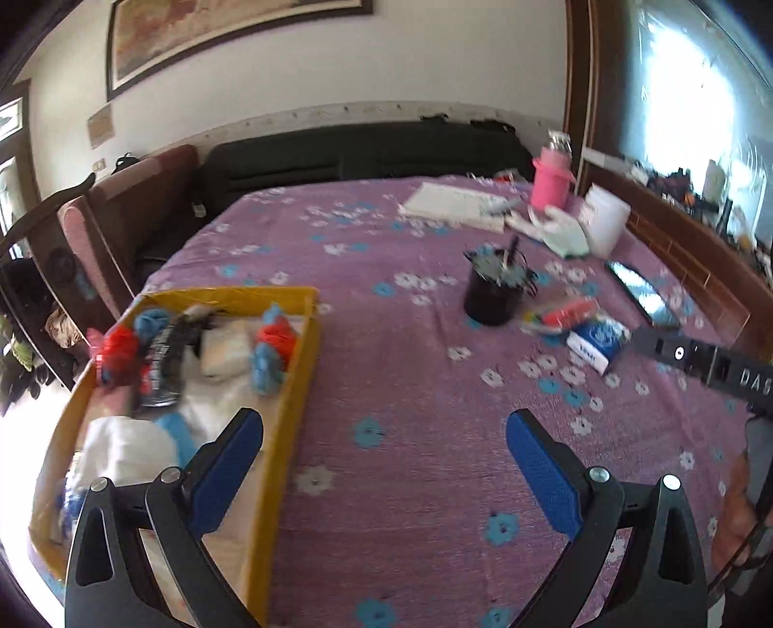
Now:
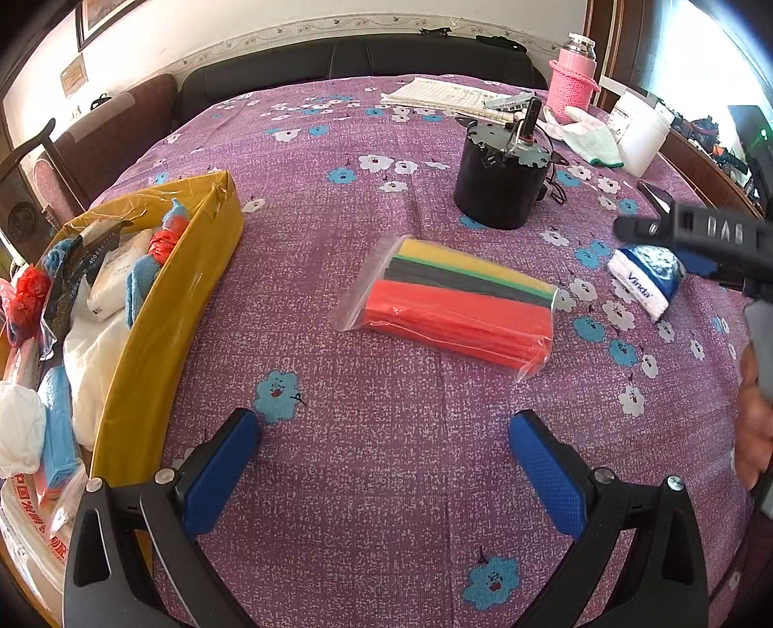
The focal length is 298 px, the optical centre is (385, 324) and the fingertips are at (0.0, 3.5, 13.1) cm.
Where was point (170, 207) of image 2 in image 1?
[267, 307]
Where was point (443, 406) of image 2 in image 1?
[464, 433]
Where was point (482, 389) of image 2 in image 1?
[484, 423]
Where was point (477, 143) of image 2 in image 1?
[480, 274]
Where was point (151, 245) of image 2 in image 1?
[261, 335]
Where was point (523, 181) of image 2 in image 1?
[508, 294]
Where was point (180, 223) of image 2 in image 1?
[285, 322]
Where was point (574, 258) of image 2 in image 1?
[542, 341]
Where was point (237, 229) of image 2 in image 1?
[321, 329]
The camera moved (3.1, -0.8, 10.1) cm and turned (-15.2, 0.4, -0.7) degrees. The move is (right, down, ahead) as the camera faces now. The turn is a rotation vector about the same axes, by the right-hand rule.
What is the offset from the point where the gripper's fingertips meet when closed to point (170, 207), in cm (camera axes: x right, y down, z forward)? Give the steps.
Match in image 1: (267, 307)
Lens distortion: too large to triangulate
Estimated depth ≈ 16.2 cm
Right of the camera ≈ -15.7 cm
Down from the camera ≈ -8.5 cm
Offset = (right, down, depth) - fingertips = (-15.7, -8.5, 16.2) - (0.0, 3.5, 13.1) = (-15.7, -12.0, 3.1) cm
Would closing now pinch that exact spot? no
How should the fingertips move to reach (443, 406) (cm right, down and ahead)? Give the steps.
Match in image 1: (464, 433)
Lens distortion: too large to triangulate
Estimated depth ≈ 11.5 cm
Right of the camera = (x - centre x) × depth / focal length = (443 - 385) × 11.5 / 298 = 2.2 cm
Down from the camera = (y - centre y) × depth / focal length = (406 - 324) × 11.5 / 298 = 3.2 cm
Offset = (right, down, depth) - fingertips = (2.2, 3.2, 11.5) - (0.0, 3.5, 13.1) = (2.2, -0.3, -1.6) cm
Would closing now pinch that exact spot? maybe
